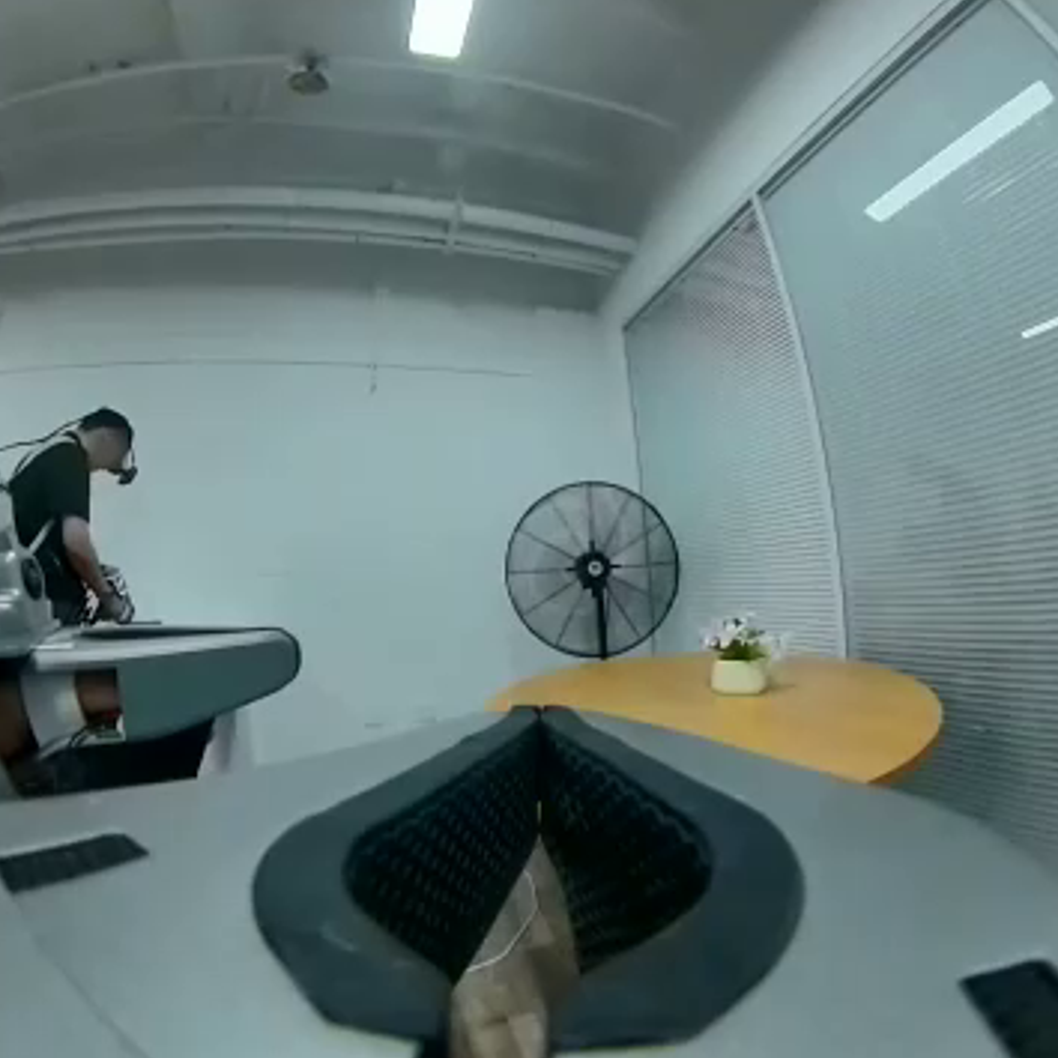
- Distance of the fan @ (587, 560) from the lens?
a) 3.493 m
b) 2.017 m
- b) 2.017 m
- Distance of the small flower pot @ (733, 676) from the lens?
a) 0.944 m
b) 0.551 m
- a) 0.944 m
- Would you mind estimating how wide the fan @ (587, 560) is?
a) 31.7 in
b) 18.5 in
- a) 31.7 in
